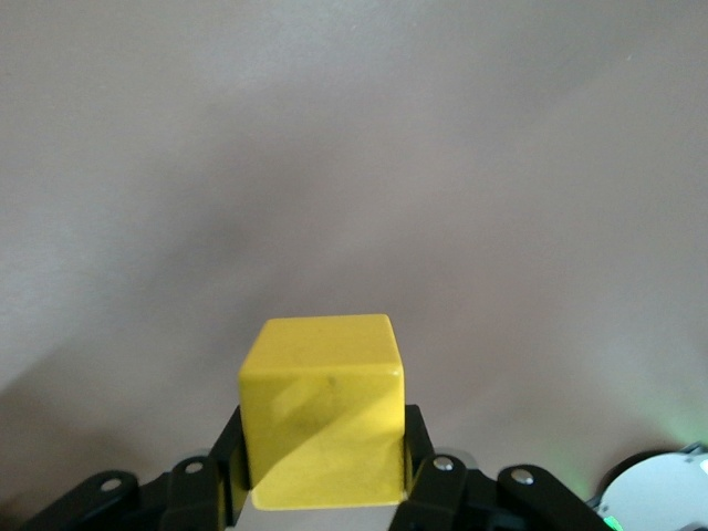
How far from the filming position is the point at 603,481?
1.884 ft

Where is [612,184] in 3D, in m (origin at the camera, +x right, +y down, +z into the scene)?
(0.237, -0.077, 0.393)

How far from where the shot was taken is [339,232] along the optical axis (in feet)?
1.253

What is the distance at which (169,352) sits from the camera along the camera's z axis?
0.412m

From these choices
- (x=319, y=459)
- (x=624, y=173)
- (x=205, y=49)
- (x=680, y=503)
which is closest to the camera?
(x=319, y=459)

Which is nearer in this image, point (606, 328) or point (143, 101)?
point (143, 101)

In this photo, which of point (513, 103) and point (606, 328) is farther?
point (606, 328)

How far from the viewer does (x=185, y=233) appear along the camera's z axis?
1.200ft

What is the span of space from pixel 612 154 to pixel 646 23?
0.335 feet

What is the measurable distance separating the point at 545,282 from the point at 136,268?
0.388m

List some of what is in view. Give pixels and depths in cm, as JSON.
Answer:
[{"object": "block", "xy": [323, 410], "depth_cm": 12.4}]

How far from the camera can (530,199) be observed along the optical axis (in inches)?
15.37

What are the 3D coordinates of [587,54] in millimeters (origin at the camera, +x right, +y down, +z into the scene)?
(187, -172, 344)

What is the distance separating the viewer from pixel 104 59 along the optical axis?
12.02 inches

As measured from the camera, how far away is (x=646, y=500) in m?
0.526

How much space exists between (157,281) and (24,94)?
0.552 ft

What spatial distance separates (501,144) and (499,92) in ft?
0.139

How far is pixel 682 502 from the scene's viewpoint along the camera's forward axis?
51.1 cm
